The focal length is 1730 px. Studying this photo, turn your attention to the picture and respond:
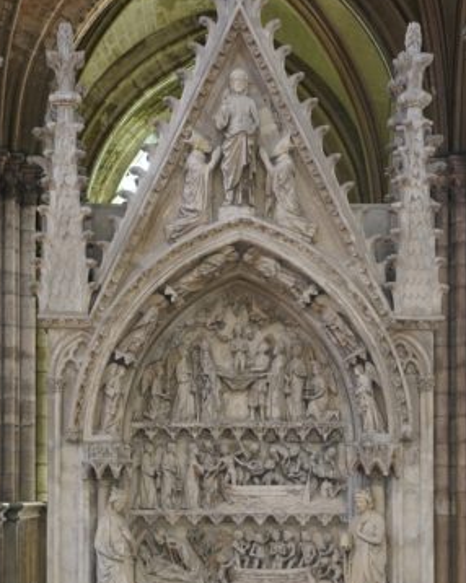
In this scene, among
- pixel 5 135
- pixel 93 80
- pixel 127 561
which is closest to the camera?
pixel 127 561

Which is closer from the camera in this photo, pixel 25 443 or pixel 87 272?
pixel 87 272

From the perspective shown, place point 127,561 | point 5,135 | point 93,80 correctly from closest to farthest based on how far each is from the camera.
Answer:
point 127,561
point 5,135
point 93,80

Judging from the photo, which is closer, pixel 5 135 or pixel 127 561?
pixel 127 561

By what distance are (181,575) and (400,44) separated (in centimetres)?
1012

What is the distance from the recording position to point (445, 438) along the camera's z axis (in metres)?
20.5

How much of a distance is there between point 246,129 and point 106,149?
17.3m

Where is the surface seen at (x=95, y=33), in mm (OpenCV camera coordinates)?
(-1915, -3593, 24214)

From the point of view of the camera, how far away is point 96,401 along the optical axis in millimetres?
12733

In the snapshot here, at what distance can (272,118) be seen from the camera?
12.9 meters

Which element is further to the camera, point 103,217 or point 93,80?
point 93,80

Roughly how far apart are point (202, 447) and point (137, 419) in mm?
540

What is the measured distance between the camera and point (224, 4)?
12.9 meters

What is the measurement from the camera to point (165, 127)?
12.9m

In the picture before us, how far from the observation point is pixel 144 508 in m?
13.0

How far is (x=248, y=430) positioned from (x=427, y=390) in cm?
140

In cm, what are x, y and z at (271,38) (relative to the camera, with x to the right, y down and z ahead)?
(28, -188, 1289)

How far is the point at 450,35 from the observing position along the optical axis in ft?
66.4

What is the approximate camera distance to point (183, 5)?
27.1 m

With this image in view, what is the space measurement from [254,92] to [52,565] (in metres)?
3.79

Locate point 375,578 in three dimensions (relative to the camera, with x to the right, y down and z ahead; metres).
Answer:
(1.04, 2.10, 12.65)

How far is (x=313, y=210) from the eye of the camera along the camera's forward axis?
12.9 meters

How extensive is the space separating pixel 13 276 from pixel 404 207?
8.65m
